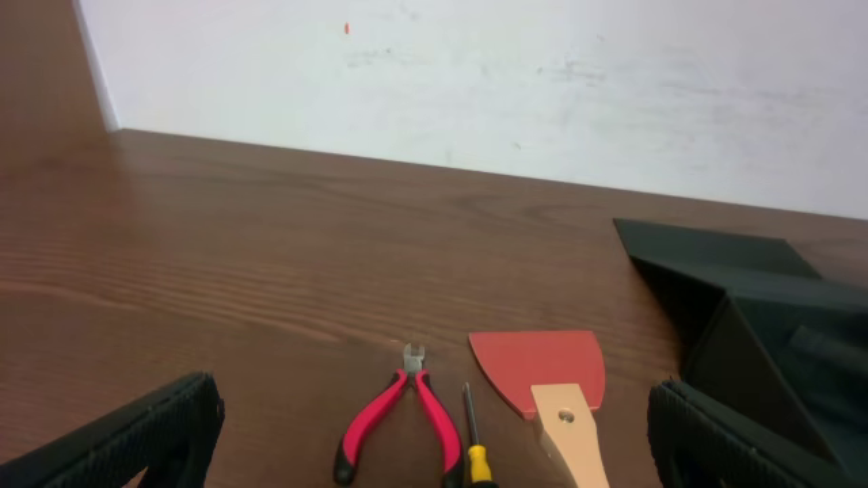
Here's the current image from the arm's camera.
how far the orange scraper at [544, 368] from gripper fingers
23.2 cm

How far forward must the end effector still travel before its fingertips draw even with the yellow-handled screwdriver at [475, 454]?
10.2 cm

need to line up on the yellow-handled screwdriver at [475, 454], how much each way
right: 2.2 cm / down: 14.6 cm

